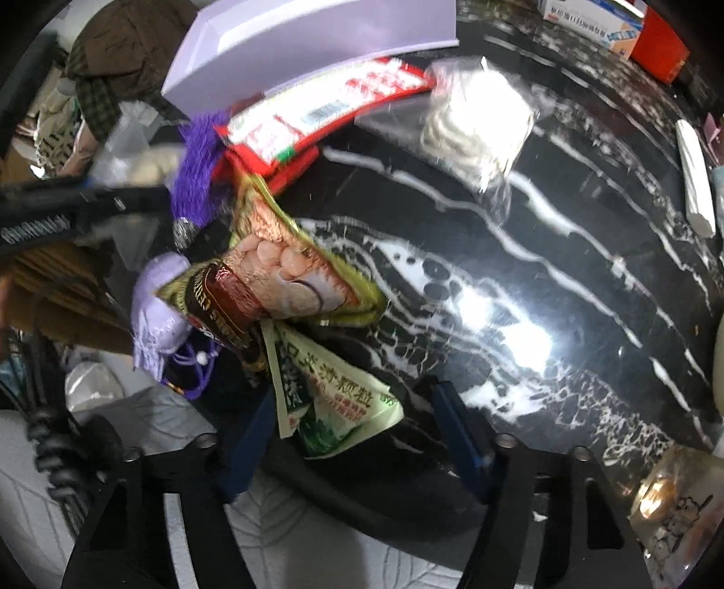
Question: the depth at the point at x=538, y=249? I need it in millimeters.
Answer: 115 mm

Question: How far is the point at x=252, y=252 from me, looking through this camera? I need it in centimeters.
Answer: 9.6 cm

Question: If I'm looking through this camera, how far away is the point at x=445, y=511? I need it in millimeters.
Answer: 116 mm

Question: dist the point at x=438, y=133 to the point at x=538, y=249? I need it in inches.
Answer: 3.0 in

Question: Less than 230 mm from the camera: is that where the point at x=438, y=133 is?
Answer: yes

